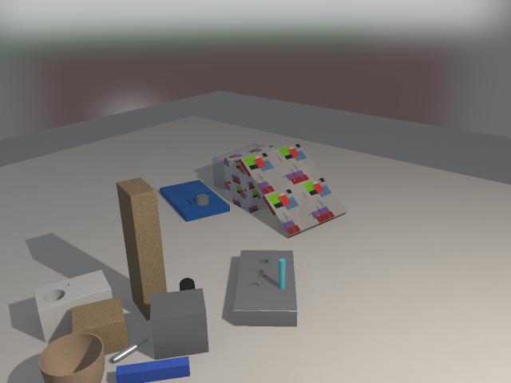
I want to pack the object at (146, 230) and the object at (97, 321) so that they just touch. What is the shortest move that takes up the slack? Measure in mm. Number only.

29

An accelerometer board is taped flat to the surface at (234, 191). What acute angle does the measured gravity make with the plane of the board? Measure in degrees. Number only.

0

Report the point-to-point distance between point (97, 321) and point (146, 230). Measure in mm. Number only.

128

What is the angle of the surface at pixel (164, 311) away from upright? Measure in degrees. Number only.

90

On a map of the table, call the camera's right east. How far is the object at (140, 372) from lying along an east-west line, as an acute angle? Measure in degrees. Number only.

10

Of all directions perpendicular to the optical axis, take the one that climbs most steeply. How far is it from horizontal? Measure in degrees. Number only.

67

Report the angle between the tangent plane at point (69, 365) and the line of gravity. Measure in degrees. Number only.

20

